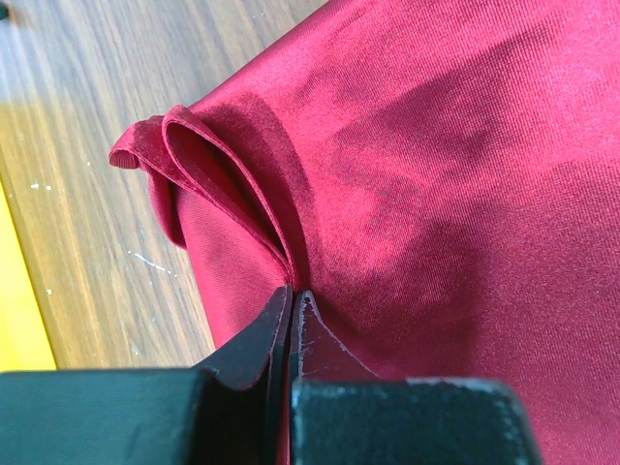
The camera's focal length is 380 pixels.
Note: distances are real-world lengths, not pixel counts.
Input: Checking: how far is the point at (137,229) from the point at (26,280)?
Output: The segment joining the point at (137,229) and the point at (26,280) has a length of 17.0 cm.
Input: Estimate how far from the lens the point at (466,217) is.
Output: From the viewpoint of this photo, the point at (466,217) is 11.8 cm away.
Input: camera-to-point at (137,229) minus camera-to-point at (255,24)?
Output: The camera's distance to the point at (137,229) is greater than its distance to the point at (255,24) by 6.7 cm.
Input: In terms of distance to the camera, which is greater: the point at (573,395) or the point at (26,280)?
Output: Ranking the point at (573,395) and the point at (26,280) by depth, the farther comes out as the point at (26,280).
